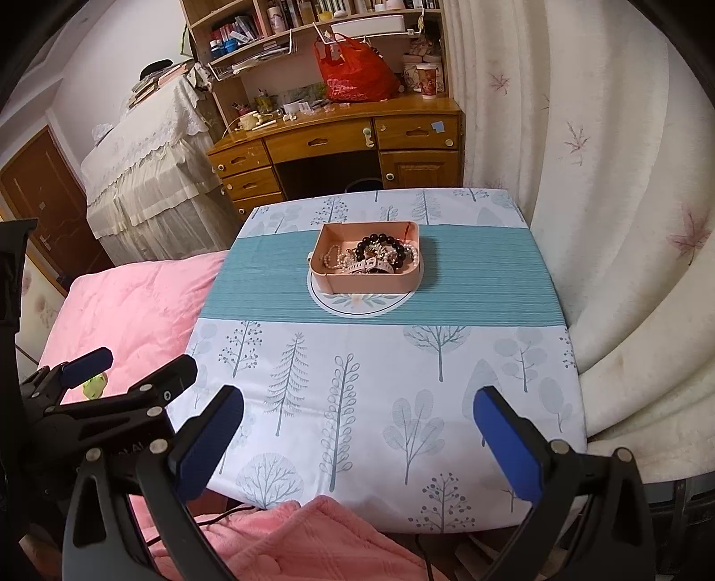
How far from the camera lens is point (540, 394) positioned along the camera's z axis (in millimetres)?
295

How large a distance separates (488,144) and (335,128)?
0.629 m

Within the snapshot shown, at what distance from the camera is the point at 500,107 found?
499 mm

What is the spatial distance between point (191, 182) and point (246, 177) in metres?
0.314

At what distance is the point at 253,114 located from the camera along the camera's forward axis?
1003mm

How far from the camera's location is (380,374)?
14.23 inches

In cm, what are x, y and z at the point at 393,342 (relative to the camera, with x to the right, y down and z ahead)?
(5.0, 5.0, 38.5)

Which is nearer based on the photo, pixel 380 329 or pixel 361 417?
pixel 361 417

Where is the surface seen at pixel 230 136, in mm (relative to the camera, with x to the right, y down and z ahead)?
(-669, -891, 1107)

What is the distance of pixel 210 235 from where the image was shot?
1364mm

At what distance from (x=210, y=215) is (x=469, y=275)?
4.591ft

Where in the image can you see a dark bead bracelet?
(380,244)

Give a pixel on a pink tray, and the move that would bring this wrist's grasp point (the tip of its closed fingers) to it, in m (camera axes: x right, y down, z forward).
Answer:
(364,283), offset (0.009, -0.074, 0.292)

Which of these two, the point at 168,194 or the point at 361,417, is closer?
the point at 361,417

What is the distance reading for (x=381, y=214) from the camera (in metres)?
0.559

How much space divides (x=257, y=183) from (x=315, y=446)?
128.0 centimetres

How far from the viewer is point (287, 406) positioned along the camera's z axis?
356 mm

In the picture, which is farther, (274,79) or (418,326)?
(274,79)

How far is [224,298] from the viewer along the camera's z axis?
1.651 ft
